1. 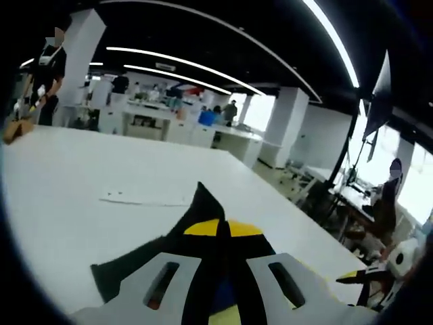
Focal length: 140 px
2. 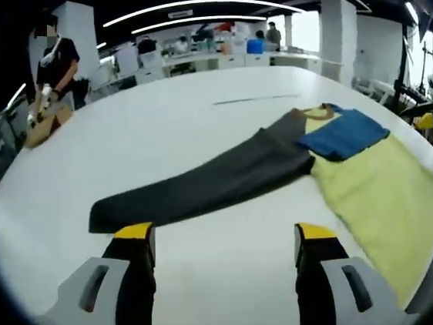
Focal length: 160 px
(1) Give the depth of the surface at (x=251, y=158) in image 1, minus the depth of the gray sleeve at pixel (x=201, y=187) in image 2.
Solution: 9.6 ft
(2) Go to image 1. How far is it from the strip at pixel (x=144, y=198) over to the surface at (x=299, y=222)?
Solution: 1.8 ft
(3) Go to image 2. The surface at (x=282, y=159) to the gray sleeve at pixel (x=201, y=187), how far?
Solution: 0.4 ft
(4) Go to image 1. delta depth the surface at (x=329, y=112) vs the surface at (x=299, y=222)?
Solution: 9.5 ft
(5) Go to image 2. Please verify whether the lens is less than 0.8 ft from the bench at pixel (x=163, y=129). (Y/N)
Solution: N
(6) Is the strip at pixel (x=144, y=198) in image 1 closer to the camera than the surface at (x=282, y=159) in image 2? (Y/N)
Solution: N
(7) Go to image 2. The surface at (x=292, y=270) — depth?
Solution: 0.4 ft
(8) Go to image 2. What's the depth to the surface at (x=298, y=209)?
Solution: 0.6 ft
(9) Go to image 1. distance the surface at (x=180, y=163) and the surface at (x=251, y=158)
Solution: 8.6 ft
